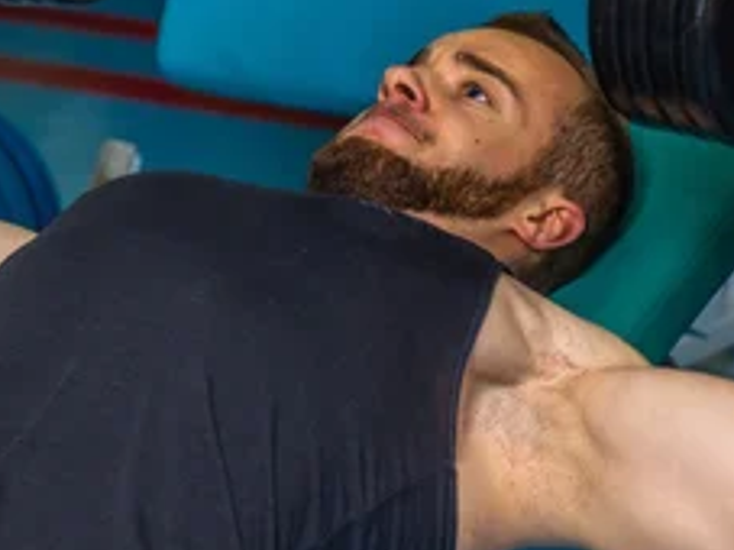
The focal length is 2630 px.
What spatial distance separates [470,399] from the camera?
1846 mm

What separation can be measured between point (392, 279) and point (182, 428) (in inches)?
8.0

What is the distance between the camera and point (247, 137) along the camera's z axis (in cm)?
435

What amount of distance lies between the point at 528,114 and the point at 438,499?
0.37 m

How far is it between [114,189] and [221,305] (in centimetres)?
18

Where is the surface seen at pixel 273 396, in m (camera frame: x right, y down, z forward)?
(-0.06, 0.08, 1.75)

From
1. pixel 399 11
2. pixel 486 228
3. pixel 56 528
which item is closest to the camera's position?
pixel 56 528

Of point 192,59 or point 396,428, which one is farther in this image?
point 192,59

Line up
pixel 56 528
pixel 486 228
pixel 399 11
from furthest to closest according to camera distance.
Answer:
1. pixel 399 11
2. pixel 486 228
3. pixel 56 528

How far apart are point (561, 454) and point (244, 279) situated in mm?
249

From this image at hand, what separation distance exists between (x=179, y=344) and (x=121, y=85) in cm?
296

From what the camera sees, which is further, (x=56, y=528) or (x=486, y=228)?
(x=486, y=228)

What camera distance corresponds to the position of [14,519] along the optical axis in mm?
1716

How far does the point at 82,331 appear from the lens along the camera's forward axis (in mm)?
1783

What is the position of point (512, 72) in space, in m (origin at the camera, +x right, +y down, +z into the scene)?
(0.11, -0.16, 2.04)

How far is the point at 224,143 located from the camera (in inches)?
170

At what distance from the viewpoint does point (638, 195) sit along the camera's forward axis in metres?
2.26

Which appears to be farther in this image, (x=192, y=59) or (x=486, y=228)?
(x=192, y=59)

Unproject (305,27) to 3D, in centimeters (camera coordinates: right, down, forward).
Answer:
(-6, -23, 248)

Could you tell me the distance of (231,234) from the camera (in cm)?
185

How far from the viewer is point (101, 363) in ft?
5.78

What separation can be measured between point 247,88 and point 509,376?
761 mm

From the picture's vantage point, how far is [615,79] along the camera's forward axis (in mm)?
1820
